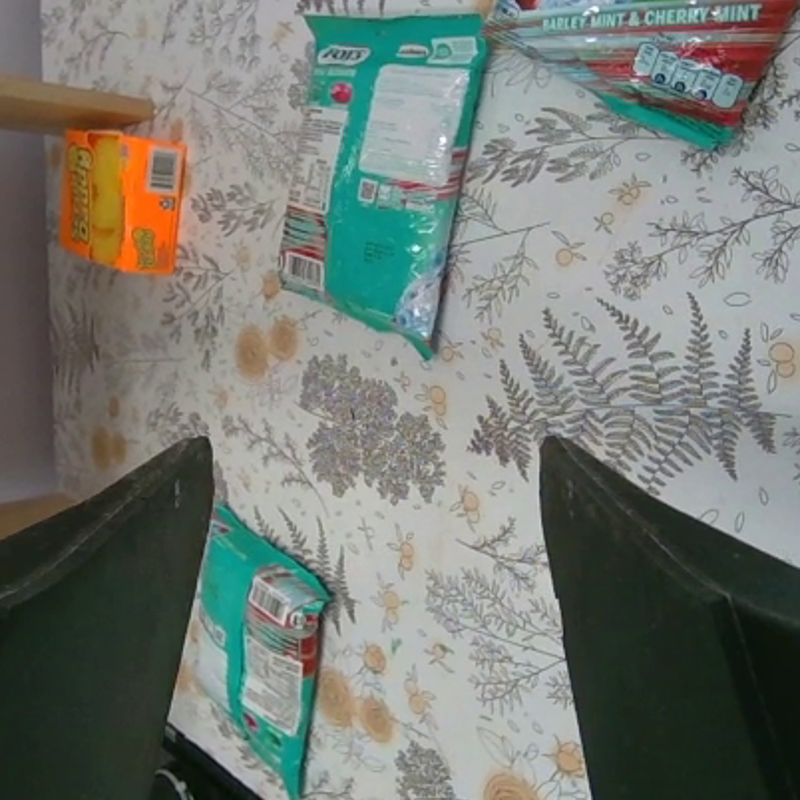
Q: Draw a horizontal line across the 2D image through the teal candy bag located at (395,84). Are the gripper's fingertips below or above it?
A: Below.
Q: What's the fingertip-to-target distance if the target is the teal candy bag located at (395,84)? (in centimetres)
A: 30.8 centimetres.
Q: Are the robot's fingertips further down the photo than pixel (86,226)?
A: Yes.
